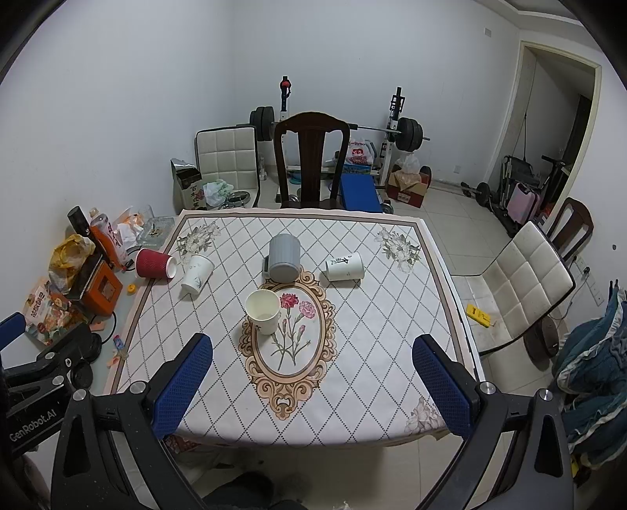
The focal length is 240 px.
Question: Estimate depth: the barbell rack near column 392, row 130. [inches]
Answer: Close to 71.2 in.

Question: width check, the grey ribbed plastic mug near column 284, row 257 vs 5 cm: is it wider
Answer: Yes.

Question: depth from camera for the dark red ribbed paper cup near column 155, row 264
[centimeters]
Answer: The depth is 55.5 cm.

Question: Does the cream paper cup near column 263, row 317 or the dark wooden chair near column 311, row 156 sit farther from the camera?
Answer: The dark wooden chair sits farther back.

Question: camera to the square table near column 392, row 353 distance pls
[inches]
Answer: Estimated at 19.4 in.

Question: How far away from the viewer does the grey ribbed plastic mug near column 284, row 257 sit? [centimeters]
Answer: Roughly 56.8 cm from the viewpoint.

